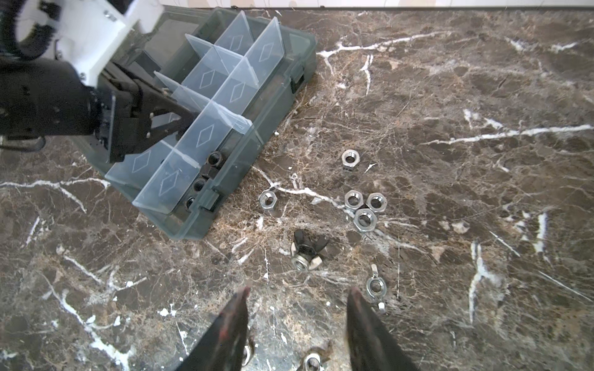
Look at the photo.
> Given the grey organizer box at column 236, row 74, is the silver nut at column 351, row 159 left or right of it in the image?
Right.
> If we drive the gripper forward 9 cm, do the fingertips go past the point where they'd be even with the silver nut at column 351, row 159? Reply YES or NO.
NO.
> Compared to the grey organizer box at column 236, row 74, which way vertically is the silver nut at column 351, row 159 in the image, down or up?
Down.
